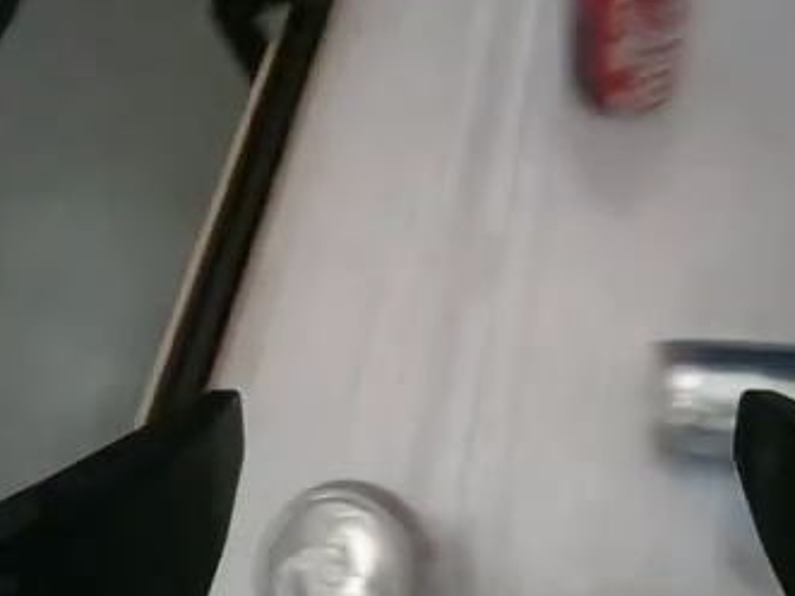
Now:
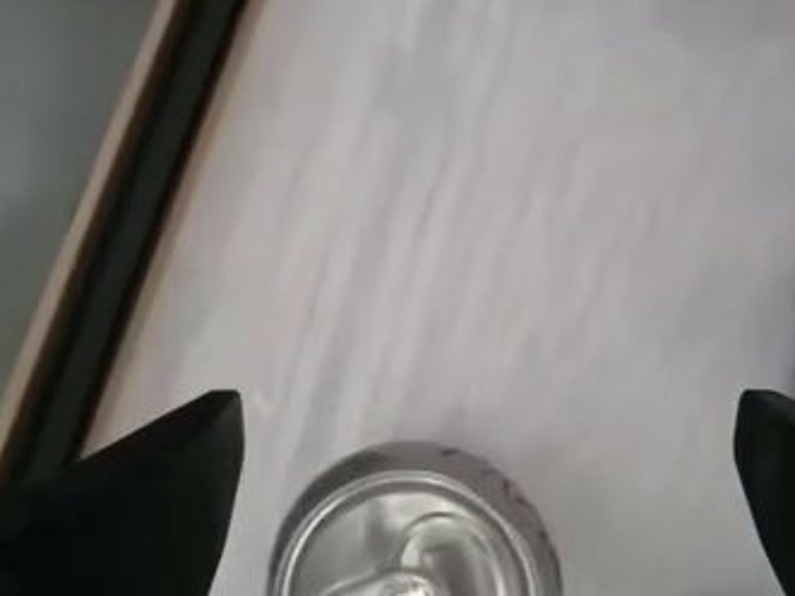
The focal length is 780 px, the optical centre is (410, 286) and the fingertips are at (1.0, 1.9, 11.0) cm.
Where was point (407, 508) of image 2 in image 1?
[332, 512]
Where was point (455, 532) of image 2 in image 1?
[358, 522]
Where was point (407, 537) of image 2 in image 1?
[331, 529]
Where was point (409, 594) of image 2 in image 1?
[333, 559]
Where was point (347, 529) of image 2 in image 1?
[299, 525]
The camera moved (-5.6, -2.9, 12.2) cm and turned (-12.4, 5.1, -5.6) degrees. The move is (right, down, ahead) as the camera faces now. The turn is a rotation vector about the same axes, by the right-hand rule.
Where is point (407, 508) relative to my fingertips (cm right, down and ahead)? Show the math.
Match in image 1: (332, 512)
Lens distortion: small
With the camera's turn undone = (332, 512) rotated by (12.4, -5.1, 5.6) degrees = (252, 328)
Parallax in y = 328 − 508 = -180 px
Pixels from centre = 328 − 286 = 42 px
Depth = (focal length × move down − pixels from centre × move ahead) ÷ parallax = (780 × (-2.9) − 42 × 12.2) ÷ (-180) = (-2262 − 512.4) ÷ (-180) = -2774.4 ÷ (-180) = 15.4 cm
Right of the camera = (x − centre x) × depth ÷ focal length = (407 − 410) × 15.4 ÷ 780 = -0.1 cm
Down from the camera = (y − centre y) × depth ÷ focal length = (508 − 286) × 15.4 ÷ 780 = 4.4 cm
From the fingertips = (right, down, depth) − fingertips = (-0.1, 4.4, 15.4) − (1.0, 1.9, 11.0) = (-1.1, 2.5, 4.4) cm
Between the fingers? no
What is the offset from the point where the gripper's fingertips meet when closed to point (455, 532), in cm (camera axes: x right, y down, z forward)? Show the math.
Match in image 1: (358, 522)
Lens distortion: small
With the camera's turn undone = (358, 522) rotated by (12.4, -5.1, 5.6) degrees = (277, 339)
Parallax in y = 339 − 532 = -193 px
Pixels from centre = 339 − 286 = 53 px
Depth = (focal length × move down − pixels from centre × move ahead) ÷ parallax = (780 × (-2.9) − 53 × 12.2) ÷ (-193) = (-2262 − 646.6) ÷ (-193) = -2908.6 ÷ (-193) = 15.1 cm
Right of the camera = (x − centre x) × depth ÷ focal length = (455 − 410) × 15.1 ÷ 780 = 0.9 cm
Down from the camera = (y − centre y) × depth ÷ focal length = (532 − 286) × 15.1 ÷ 780 = 4.8 cm
From the fingertips = (right, down, depth) − fingertips = (0.9, 4.8, 15.1) − (1.0, 1.9, 11.0) = (-0.1, 2.9, 4.1) cm
Between the fingers? no
